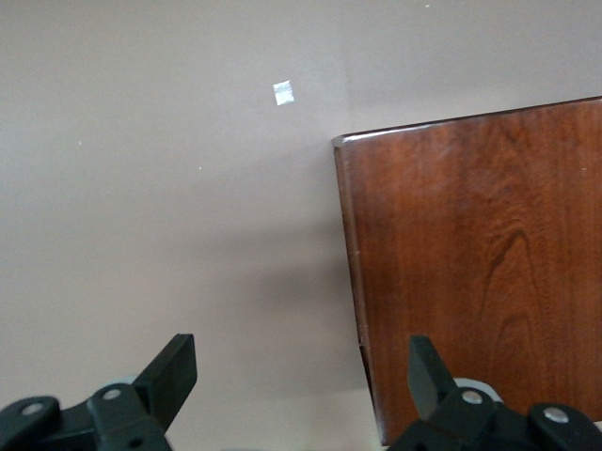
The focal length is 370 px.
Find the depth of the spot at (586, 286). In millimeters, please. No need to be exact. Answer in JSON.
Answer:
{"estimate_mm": 360}
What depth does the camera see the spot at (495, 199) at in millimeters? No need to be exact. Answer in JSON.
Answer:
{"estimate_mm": 342}
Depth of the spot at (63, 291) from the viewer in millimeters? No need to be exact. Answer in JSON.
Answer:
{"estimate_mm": 600}
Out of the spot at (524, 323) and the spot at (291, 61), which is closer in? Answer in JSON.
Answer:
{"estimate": "spot at (524, 323)"}
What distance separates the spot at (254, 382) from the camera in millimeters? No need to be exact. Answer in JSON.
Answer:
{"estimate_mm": 629}
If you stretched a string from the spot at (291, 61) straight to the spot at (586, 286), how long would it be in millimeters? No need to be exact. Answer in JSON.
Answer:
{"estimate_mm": 447}
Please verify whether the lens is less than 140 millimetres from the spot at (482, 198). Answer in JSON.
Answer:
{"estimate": false}
